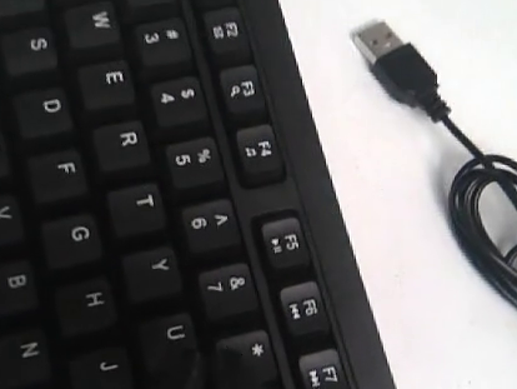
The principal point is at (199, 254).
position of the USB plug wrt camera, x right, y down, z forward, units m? (0.066, -0.062, 0.206)
